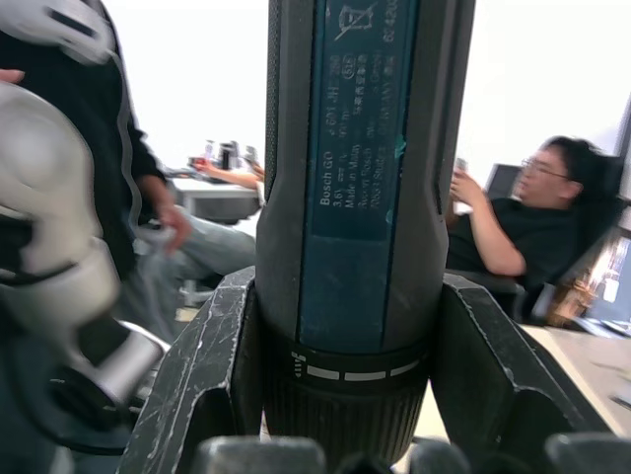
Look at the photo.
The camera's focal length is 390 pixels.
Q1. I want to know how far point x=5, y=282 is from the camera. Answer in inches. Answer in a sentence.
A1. Point x=5, y=282 has a depth from the camera of 9.5 inches.

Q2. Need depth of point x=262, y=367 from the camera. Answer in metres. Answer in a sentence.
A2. The distance between the lens and point x=262, y=367 is 0.079 metres.

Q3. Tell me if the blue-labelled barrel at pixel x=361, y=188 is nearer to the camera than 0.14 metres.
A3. Yes

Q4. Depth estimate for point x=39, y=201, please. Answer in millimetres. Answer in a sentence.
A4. The camera is separated from point x=39, y=201 by 226 millimetres.

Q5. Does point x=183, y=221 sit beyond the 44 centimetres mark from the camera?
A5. Yes

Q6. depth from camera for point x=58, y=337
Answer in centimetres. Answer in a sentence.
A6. The depth of point x=58, y=337 is 26.6 centimetres.

